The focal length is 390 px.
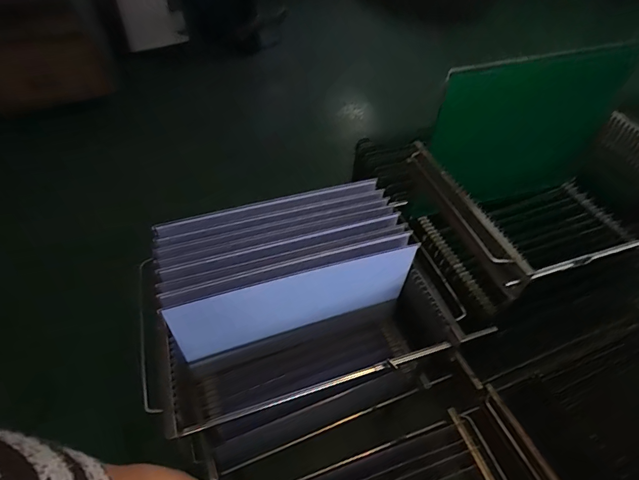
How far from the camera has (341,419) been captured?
895 mm

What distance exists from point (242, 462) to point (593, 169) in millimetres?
1191

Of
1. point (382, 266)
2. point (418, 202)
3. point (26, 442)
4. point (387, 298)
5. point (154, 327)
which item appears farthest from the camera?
point (418, 202)

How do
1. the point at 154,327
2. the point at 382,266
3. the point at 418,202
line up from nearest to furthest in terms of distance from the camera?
the point at 154,327 → the point at 382,266 → the point at 418,202

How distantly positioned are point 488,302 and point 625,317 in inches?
19.62

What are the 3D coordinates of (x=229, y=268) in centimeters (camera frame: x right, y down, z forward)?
(-15.8, 4.9, 68.9)

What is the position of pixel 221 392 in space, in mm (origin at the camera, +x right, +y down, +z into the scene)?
(-208, 321, 831)

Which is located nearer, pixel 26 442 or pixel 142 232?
pixel 26 442

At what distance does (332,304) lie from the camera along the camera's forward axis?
82.0 cm

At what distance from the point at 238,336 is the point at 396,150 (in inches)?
27.28

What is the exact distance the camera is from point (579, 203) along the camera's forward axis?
3.640ft

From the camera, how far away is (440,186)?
3.406 feet

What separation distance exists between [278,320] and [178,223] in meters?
0.275

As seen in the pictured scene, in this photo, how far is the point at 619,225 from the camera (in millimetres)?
1058

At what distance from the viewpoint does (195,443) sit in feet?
2.492

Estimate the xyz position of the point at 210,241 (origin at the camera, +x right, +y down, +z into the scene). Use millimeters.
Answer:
(-202, 2, 728)

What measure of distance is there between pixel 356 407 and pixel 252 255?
45.3 centimetres

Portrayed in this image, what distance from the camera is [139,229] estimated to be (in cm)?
74.2

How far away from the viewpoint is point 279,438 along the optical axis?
2.751 ft

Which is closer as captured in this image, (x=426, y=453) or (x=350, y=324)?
(x=426, y=453)

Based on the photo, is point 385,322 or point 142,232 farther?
point 385,322

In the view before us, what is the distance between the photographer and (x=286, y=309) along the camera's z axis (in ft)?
2.537

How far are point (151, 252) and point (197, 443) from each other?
0.380 metres
